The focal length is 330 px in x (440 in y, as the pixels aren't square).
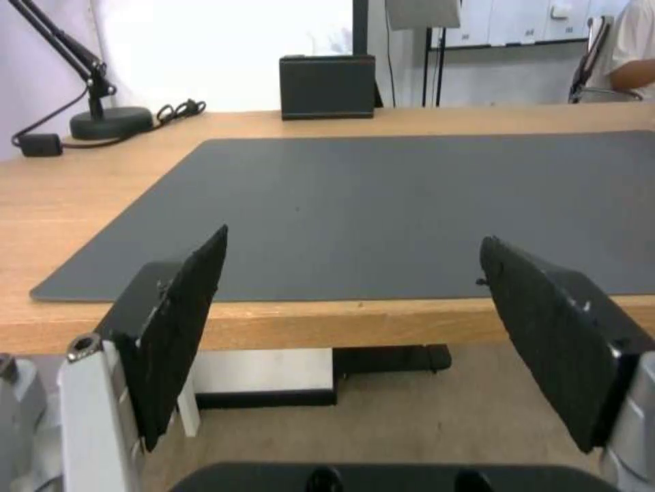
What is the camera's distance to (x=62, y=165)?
1.702 ft

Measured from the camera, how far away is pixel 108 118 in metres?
0.65

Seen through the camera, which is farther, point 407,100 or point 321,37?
point 407,100

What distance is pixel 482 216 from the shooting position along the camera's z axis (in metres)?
0.35

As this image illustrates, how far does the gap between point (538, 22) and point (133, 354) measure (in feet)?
10.66

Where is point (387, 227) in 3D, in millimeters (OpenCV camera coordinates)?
(61, -15, 337)

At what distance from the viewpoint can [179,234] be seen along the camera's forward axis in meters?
0.34

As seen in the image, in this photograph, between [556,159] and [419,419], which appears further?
[419,419]

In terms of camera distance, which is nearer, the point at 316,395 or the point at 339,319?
the point at 339,319

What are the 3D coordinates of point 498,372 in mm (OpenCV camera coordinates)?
(654, 358, 1260)

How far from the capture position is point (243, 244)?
316mm

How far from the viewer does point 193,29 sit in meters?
0.77

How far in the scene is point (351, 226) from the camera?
0.34m

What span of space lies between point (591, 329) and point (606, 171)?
1.584ft

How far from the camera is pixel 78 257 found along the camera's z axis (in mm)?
303

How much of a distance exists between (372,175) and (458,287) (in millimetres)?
213

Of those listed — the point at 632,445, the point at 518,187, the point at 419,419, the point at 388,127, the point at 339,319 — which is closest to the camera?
the point at 632,445

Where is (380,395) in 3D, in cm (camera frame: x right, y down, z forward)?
(19.0, 39.9, 118.9)

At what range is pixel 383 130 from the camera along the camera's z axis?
637mm

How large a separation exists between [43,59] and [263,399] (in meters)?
0.94

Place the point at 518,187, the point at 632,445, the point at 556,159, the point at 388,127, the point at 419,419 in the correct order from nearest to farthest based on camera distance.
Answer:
the point at 632,445 → the point at 518,187 → the point at 556,159 → the point at 388,127 → the point at 419,419

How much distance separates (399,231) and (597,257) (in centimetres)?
17.1

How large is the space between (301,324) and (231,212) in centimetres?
16.4
